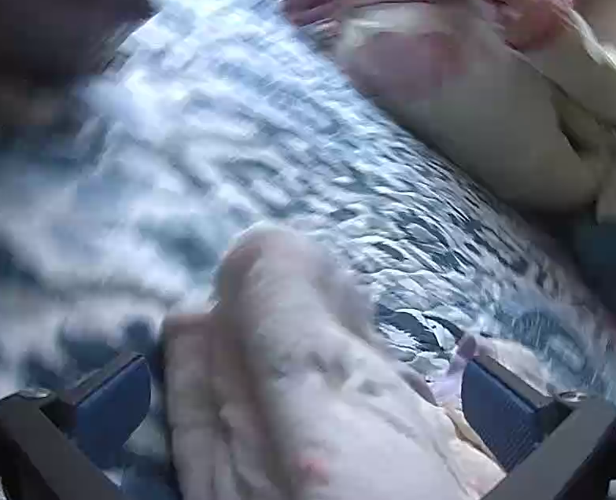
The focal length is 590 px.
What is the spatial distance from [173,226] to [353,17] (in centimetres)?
89.4

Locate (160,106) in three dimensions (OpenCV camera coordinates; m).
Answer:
(-0.114, -0.111, 0.437)

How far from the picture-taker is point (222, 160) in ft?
1.418

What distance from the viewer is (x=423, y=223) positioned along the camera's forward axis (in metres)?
0.626

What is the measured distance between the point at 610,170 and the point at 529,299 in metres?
0.521

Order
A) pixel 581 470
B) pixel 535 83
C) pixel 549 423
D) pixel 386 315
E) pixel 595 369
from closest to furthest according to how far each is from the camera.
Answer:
1. pixel 581 470
2. pixel 549 423
3. pixel 386 315
4. pixel 595 369
5. pixel 535 83

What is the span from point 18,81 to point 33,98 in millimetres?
19

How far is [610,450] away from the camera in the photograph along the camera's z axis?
0.084m

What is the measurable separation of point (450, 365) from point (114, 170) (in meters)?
0.265

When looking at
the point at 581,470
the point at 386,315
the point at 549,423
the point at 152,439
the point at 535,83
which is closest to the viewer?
the point at 581,470

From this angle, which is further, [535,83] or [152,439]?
[535,83]

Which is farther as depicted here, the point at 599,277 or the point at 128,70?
the point at 599,277

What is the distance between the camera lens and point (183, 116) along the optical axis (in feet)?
1.471

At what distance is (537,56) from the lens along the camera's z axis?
2.773 feet

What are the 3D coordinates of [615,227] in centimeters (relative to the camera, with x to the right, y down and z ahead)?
(58.1, -3.9, 100.3)

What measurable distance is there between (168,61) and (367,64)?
579mm

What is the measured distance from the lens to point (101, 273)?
256 mm

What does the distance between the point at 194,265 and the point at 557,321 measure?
52.7 cm

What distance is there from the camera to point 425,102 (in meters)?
0.982

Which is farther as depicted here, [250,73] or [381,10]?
[381,10]

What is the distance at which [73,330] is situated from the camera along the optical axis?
22.1cm

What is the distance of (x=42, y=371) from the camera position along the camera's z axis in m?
0.196

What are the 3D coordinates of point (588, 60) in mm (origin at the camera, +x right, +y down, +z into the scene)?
(468, -311, 862)
